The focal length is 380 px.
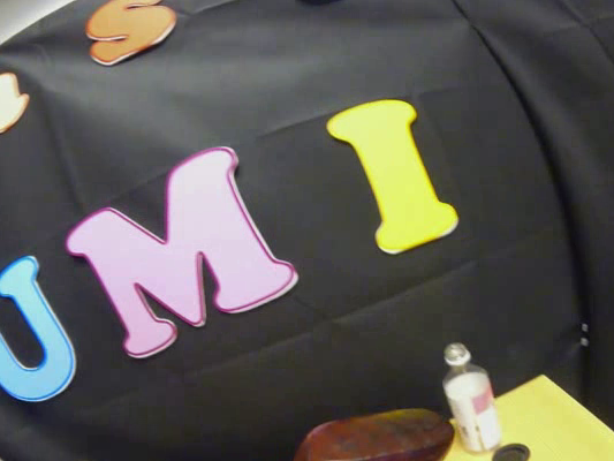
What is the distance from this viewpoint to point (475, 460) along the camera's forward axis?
1.220 feet

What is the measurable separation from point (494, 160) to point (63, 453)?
1.19 metres

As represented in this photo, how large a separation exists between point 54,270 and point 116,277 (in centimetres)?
14.5

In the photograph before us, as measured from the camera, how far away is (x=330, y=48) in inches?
26.44

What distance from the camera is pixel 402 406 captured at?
2.028 feet

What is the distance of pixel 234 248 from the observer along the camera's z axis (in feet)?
2.04

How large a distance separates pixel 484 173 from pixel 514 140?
0.436 feet

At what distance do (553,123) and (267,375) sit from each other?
2.656ft

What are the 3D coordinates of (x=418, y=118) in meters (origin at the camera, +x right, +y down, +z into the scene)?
(0.209, -0.257, 0.666)

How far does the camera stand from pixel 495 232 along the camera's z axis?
657 millimetres

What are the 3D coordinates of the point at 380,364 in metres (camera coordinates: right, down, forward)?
(0.137, 0.275, 0.622)

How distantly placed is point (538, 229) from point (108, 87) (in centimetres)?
93.6

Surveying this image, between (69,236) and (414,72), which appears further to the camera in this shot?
(414,72)

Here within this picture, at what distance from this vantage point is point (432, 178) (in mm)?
657

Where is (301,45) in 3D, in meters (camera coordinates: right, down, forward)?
(-0.014, -0.438, 0.668)

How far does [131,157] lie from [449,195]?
1.930 ft

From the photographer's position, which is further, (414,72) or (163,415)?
(414,72)

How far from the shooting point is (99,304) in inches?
23.46

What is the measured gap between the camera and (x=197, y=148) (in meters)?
0.63

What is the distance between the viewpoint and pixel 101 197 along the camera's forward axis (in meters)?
0.61

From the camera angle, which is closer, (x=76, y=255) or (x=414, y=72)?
(x=76, y=255)
